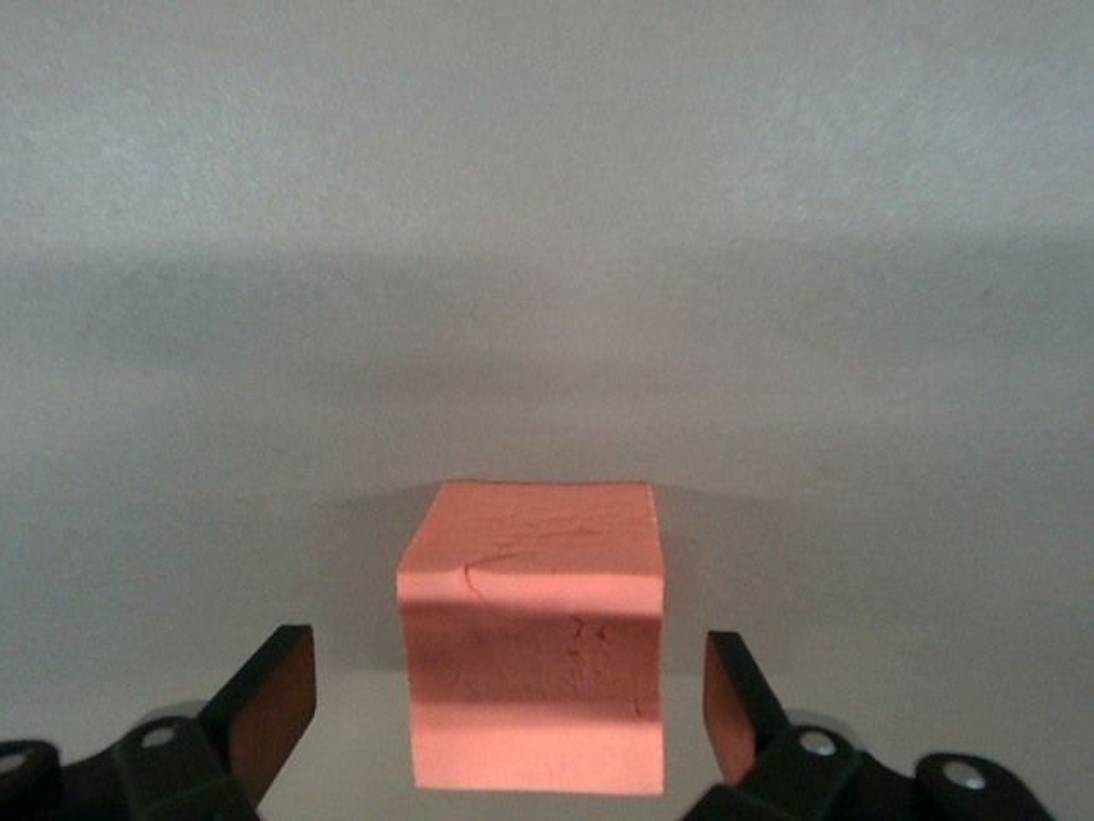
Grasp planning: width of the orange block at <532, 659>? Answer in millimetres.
57 mm
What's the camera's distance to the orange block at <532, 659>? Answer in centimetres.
14.8 cm
